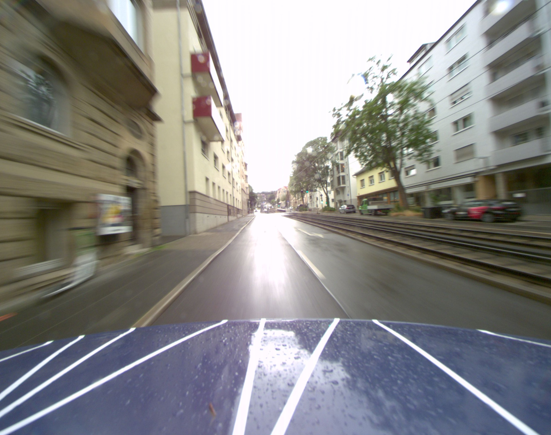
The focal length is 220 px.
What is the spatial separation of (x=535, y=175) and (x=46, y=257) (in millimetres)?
31206

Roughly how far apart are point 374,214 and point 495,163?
475 inches

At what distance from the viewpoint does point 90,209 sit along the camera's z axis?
496cm

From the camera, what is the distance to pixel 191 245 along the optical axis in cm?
986

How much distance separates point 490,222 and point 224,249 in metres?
16.3

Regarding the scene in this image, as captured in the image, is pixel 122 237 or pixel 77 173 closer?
pixel 77 173

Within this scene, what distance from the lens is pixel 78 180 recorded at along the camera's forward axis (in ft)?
15.8

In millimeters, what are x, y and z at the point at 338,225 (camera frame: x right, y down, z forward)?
(5136, 677, 18544)

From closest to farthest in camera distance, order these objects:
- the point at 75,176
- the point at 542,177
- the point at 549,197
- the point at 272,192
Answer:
the point at 75,176
the point at 549,197
the point at 542,177
the point at 272,192

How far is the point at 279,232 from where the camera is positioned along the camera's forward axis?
1484 centimetres

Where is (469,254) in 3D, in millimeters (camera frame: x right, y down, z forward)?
(6014, 1125, 7210)

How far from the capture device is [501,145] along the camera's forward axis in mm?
18005

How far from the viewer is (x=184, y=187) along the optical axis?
13.0 meters

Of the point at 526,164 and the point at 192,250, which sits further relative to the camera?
the point at 526,164

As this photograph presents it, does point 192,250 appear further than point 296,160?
No

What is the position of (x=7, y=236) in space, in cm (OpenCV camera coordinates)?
(-444, 31, 336)

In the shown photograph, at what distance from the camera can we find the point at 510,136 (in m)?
17.7

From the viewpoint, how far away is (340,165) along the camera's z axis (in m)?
49.5

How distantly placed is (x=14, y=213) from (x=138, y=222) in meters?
4.26

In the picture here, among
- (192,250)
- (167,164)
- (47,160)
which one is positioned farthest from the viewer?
(167,164)

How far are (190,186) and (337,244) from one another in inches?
360

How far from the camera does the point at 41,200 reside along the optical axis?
154 inches

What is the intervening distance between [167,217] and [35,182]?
9.36 meters
